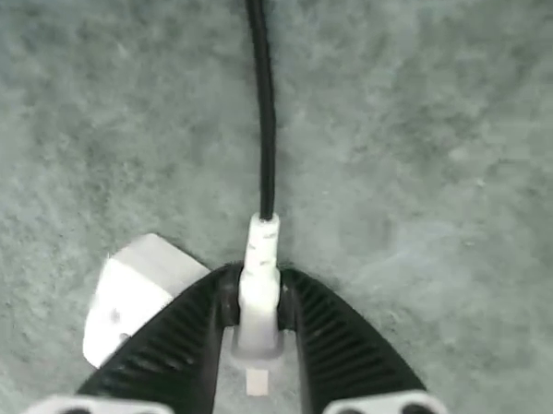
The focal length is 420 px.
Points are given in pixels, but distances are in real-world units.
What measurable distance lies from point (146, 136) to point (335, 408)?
8.2 cm

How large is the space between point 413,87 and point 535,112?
0.91 inches

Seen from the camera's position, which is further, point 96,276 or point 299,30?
point 96,276

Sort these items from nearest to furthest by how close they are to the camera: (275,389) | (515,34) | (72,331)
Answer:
1. (515,34)
2. (275,389)
3. (72,331)

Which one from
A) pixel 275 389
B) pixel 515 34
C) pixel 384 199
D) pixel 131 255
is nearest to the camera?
pixel 515 34

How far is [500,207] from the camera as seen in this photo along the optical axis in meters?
0.09

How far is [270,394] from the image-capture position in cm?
15.3

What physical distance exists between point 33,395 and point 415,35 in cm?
26.5

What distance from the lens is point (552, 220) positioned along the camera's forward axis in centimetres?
8.6

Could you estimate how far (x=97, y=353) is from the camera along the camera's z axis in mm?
127

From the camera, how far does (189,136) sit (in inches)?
4.29

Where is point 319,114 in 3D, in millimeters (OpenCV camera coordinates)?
(10, -21, 93)

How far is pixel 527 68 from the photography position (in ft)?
0.24

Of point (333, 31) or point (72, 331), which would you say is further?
point (72, 331)

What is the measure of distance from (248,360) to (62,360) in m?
0.13

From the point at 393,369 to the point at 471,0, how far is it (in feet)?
0.23

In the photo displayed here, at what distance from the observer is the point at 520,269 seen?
94 millimetres

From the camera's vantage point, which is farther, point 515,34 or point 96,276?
point 96,276

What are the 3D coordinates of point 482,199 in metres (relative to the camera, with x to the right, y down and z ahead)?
(0.045, -0.002, 0.089)

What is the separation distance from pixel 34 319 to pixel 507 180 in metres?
0.20

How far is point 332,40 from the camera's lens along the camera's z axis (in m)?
0.08

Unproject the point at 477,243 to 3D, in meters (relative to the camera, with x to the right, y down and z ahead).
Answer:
(0.046, 0.008, 0.095)

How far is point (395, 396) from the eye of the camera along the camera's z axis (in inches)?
3.07
